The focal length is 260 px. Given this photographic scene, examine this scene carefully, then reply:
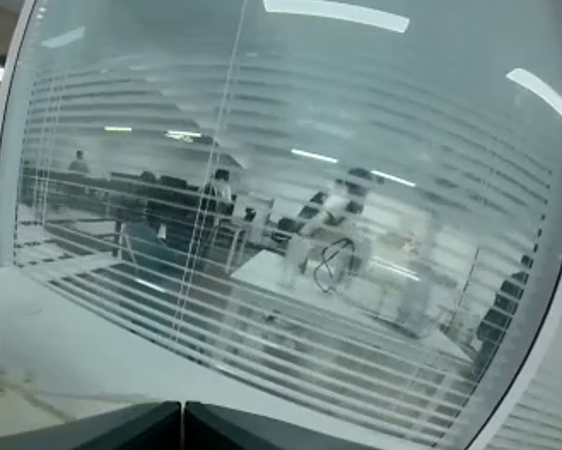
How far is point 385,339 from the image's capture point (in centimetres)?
34.9

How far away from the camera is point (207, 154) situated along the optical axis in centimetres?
36.9

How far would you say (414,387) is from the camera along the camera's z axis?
343mm

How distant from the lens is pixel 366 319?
0.35 m

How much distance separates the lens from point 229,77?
0.37 metres

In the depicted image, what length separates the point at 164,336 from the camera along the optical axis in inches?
14.06

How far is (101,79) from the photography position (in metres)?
0.38

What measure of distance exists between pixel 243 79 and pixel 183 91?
0.09m

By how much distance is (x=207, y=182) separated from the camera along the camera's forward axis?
36.8 centimetres

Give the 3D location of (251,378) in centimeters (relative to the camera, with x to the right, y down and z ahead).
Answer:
(-3.2, 23.0, 34.9)

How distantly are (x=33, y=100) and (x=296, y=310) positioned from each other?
691mm

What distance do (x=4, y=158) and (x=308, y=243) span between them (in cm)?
68.6

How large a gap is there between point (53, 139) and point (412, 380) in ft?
2.51

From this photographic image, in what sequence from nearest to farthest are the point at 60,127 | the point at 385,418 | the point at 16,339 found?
the point at 16,339 → the point at 385,418 → the point at 60,127

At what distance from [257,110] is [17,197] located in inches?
21.84

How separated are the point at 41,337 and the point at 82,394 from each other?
131 mm

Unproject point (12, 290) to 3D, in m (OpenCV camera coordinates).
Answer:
(-0.495, 0.102, 0.301)

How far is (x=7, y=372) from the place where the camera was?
0.15 meters

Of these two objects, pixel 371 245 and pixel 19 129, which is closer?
pixel 371 245

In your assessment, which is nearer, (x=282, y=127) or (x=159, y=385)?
(x=159, y=385)

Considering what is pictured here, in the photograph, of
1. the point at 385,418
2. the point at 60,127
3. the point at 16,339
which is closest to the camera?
the point at 16,339

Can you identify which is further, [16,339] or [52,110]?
[52,110]

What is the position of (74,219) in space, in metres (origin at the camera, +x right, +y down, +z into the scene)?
(-0.377, -0.027, 0.383)
